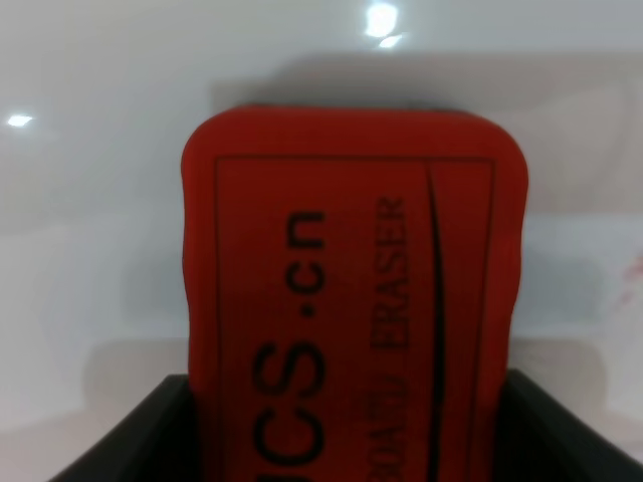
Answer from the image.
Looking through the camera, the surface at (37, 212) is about 12.0 cm away.
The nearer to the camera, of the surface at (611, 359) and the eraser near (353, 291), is the eraser near (353, 291).
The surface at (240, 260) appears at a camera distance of 10.5 cm.
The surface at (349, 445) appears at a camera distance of 11.1 cm.
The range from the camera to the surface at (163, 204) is 12.0 cm.
